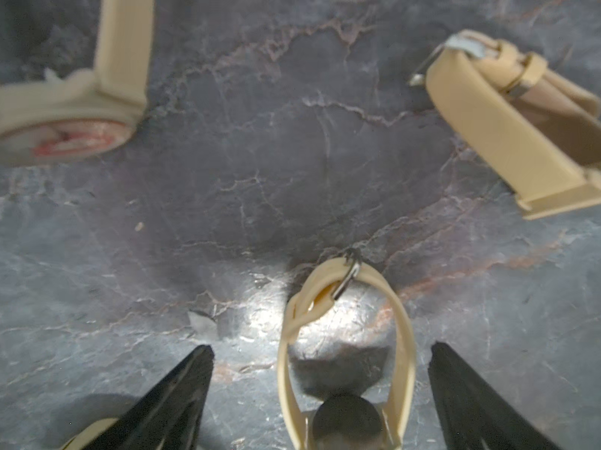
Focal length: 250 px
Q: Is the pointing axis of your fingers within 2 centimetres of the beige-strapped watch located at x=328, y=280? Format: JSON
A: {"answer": false}
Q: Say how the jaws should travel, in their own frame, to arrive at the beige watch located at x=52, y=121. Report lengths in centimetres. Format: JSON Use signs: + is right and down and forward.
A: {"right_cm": -5.8, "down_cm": -8.1, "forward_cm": -0.5}
